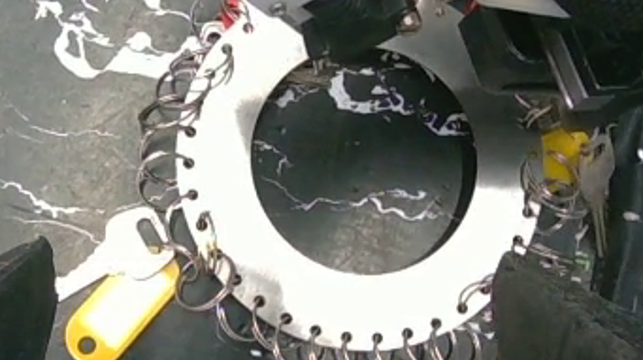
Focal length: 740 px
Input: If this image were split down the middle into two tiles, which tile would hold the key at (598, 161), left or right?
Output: Right.
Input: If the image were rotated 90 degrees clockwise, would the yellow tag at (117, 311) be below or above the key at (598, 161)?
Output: Above.
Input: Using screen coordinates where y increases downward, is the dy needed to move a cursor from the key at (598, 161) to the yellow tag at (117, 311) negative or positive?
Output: Positive.
